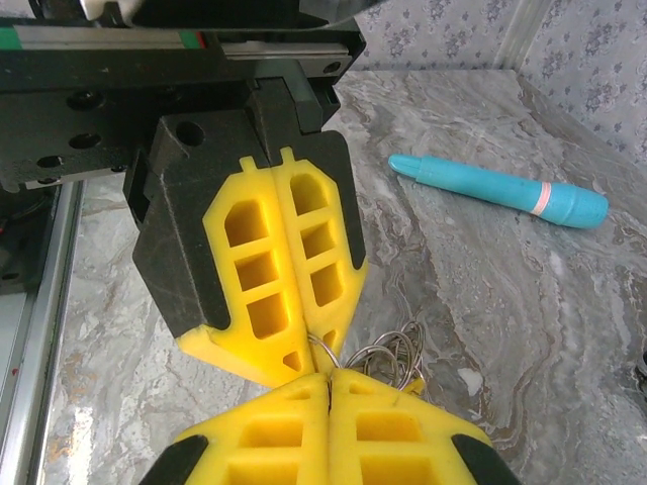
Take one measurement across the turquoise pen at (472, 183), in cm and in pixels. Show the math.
Physical size ≈ 23.1 cm
Endpoints: (391, 166), (606, 213)
Size in pixels = √((606 - 391)² + (213 - 166)²) = 220 px
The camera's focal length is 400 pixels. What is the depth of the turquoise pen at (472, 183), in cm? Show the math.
Distance = focal length · physical size / size in pixels = 400 · 23.1 / 220 = 42.0 cm
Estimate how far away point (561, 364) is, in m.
0.322
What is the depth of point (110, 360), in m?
0.280
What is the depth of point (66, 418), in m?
0.251
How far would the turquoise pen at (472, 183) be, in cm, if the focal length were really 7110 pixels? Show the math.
Distance = focal length · physical size / size in pixels = 7110 · 23.1 / 220 = 746.5 cm
